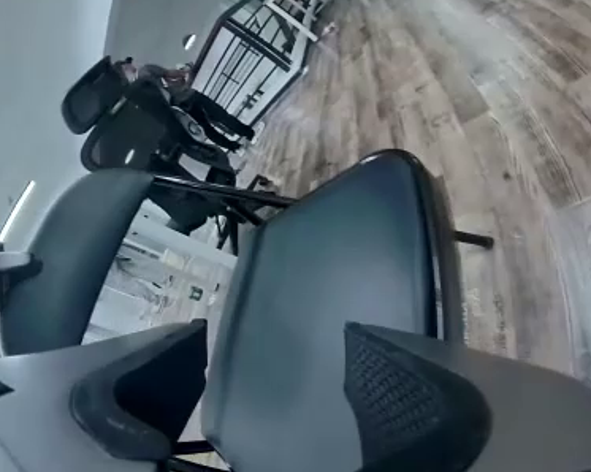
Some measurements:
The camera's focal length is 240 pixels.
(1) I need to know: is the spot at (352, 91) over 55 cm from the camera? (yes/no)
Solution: Yes
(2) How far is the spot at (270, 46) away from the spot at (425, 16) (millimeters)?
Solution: Straight line: 1758 mm.
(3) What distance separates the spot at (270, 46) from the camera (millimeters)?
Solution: I'd estimate 2049 mm.
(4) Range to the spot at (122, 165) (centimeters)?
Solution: The depth is 80.5 cm.
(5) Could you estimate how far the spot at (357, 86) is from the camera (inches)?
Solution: Roughly 45.8 in from the viewpoint.
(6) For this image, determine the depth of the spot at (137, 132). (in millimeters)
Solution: Somewhere near 823 mm.
